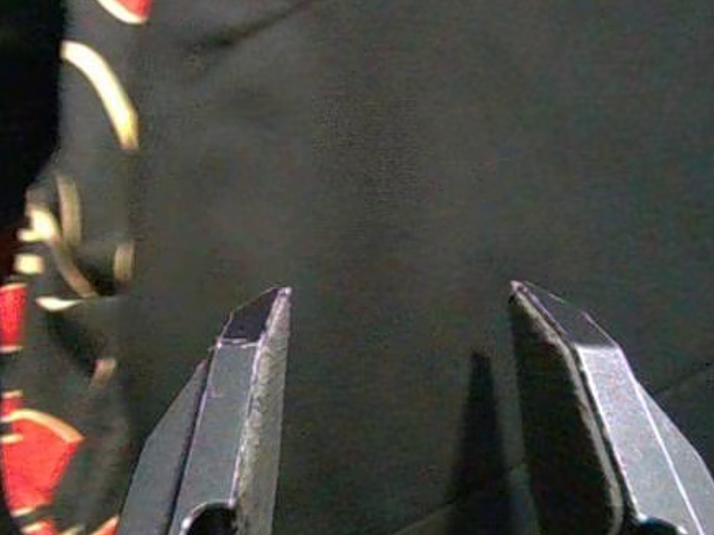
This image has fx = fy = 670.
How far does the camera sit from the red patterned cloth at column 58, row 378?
approximately 18.5 centimeters

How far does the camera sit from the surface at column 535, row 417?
approximately 9.6 centimeters

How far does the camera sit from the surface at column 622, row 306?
approximately 13.3 centimeters

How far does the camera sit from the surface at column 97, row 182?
approximately 18.1 centimeters

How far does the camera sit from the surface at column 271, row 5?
approximately 16.0 centimeters

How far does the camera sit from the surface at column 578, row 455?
approximately 7.9 centimeters

